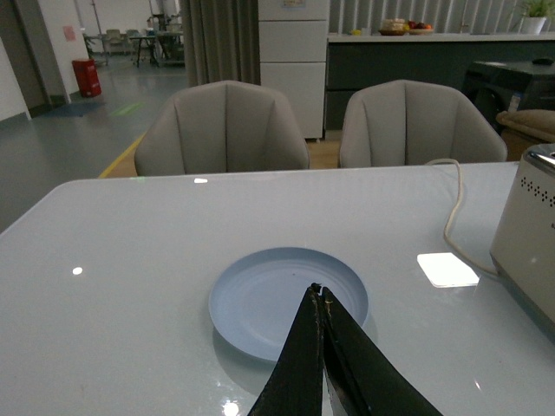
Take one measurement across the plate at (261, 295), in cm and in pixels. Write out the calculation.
Physical size ≈ 19.7 cm
Edge pixels: (214, 329), (351, 270)
Apparent size = √((351 − 214)² + (329 − 270)²) = 149 px
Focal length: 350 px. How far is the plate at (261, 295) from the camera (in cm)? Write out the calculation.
Depth = focal length × physical size / apparent size = 350 × 19.7 / 149 = 46.3 cm
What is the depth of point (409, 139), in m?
1.020
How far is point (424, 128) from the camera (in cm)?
100.3
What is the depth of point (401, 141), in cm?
101.8
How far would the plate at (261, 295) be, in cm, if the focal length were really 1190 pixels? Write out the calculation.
Depth = focal length × physical size / apparent size = 1190 × 19.7 / 149 = 157.3 cm
